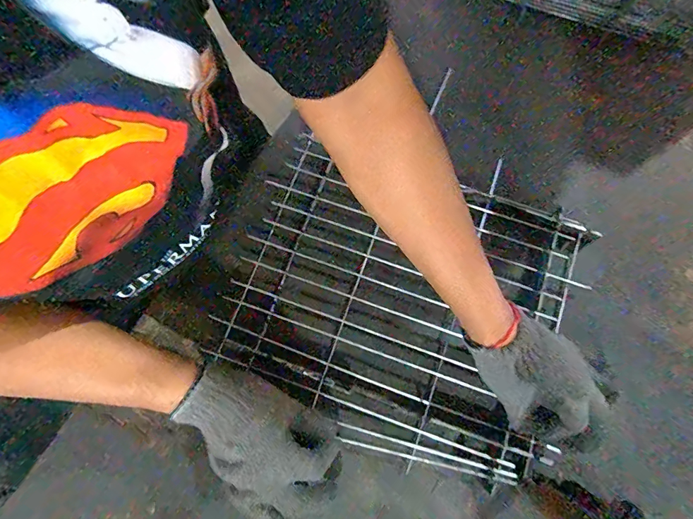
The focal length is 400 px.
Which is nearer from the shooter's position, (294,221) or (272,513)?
(272,513)

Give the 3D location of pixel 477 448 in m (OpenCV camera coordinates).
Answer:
(0.134, 0.193, 0.405)

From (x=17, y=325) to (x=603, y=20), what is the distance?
71.4cm

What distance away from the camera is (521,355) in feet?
1.152

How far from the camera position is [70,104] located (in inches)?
7.27

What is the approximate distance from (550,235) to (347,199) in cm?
23.8

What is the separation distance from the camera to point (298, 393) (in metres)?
0.421

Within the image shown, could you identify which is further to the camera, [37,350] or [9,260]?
[37,350]

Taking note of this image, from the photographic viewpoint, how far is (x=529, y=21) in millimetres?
575

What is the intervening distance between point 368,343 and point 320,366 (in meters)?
0.058

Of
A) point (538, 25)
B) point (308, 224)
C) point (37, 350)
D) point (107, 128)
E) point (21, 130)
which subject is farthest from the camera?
point (538, 25)

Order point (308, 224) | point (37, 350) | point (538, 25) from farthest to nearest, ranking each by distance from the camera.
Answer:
point (538, 25), point (308, 224), point (37, 350)

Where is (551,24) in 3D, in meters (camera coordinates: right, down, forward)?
(0.290, -0.333, 0.559)

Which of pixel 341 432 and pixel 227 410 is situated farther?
pixel 341 432

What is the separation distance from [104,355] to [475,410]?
1.170 ft

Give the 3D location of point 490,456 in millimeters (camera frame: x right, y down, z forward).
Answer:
(146, 201, 402)

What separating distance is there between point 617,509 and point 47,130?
534 mm

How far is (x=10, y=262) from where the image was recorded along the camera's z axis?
0.221 meters

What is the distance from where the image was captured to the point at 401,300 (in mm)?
446

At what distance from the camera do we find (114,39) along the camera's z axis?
16.7cm

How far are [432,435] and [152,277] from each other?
314 millimetres

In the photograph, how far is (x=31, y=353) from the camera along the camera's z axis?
30.9 cm

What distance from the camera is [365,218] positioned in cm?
47.3
